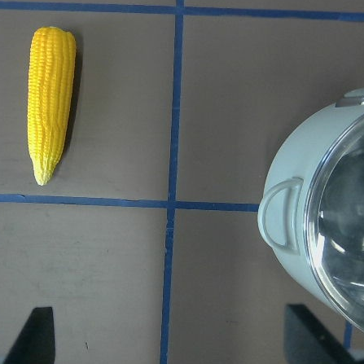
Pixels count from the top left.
Per the end effector's camera, does it need to go up or down to point at the corn at column 50, row 95?
Answer: Up.
What's the horizontal offset of the corn at column 50, row 95 from the tool tip in this view, in cm? A rough figure will do.
Answer: 11 centimetres to the left.
How far forward is the corn at column 50, row 95, measured from the fingertips along where the gripper points, in cm? A rough figure will do.
Answer: 28 centimetres.
